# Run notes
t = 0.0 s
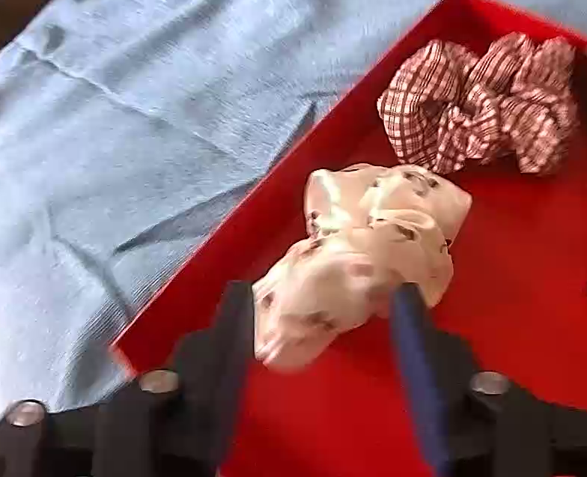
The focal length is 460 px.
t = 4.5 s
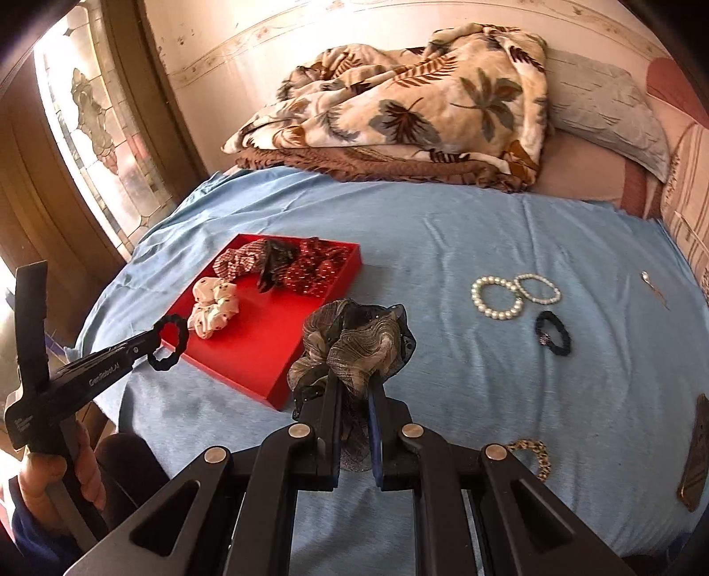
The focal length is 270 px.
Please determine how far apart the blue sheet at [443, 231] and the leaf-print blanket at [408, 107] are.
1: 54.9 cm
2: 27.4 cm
2: 27.4 cm

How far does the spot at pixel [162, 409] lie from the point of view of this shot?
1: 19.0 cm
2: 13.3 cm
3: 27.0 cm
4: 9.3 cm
3: 27.0 cm

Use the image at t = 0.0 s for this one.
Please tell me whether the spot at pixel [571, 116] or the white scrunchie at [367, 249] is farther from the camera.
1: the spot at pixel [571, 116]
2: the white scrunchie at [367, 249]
1: the spot at pixel [571, 116]

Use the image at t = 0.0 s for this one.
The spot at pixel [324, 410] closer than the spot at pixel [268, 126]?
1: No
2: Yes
2: Yes

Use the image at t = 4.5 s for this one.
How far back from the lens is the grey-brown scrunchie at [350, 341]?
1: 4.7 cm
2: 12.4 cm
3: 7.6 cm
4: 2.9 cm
2: 12.4 cm

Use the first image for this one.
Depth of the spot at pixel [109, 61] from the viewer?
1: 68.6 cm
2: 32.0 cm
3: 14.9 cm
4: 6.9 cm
2: 32.0 cm

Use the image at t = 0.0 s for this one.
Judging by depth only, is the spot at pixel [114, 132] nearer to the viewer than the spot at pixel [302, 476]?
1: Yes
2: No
2: No

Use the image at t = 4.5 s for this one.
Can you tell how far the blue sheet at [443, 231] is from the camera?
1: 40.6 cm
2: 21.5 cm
1: 40.6 cm

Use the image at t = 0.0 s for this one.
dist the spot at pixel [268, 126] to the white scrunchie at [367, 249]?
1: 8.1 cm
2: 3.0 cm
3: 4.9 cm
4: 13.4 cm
4: 13.4 cm

